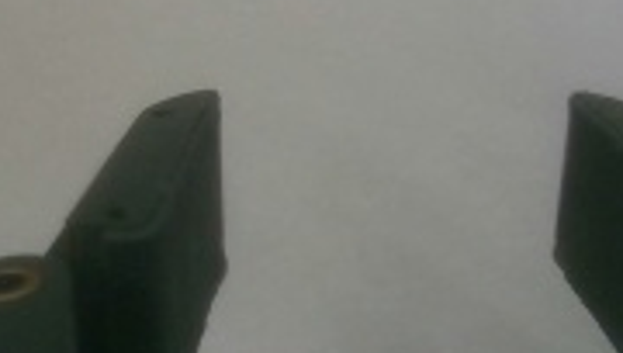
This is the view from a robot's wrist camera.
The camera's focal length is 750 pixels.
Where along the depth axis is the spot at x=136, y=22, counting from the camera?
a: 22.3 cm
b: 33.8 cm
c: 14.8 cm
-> a: 22.3 cm
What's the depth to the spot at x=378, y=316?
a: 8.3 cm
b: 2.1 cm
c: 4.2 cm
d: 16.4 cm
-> d: 16.4 cm
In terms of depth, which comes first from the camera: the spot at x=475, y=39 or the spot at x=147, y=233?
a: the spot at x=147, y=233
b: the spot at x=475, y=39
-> a: the spot at x=147, y=233
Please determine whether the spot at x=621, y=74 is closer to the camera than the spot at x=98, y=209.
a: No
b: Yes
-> a: No
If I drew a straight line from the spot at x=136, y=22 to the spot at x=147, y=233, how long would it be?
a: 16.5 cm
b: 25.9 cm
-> a: 16.5 cm
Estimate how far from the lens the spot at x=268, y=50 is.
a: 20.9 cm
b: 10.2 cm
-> a: 20.9 cm
